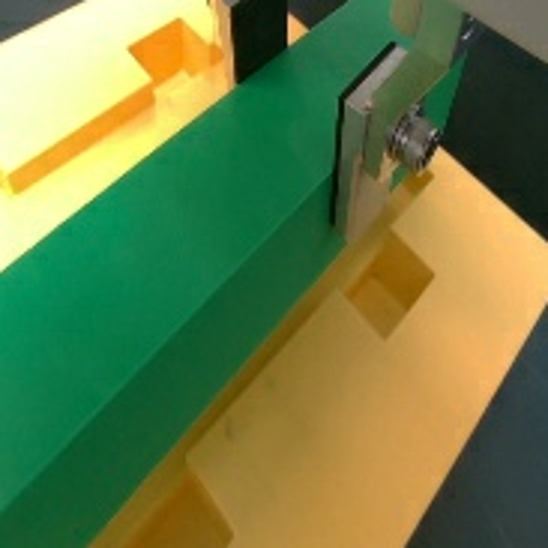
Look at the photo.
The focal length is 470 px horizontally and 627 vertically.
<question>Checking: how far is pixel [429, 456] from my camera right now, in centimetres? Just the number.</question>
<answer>14.7</answer>
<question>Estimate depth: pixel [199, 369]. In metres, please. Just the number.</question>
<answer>0.113</answer>
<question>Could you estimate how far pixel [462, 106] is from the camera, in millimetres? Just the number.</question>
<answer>264</answer>
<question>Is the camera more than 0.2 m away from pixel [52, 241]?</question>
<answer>No.</answer>
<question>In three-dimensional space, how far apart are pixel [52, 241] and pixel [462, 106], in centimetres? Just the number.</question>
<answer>23.4</answer>
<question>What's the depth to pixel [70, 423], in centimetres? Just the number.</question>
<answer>8.8</answer>
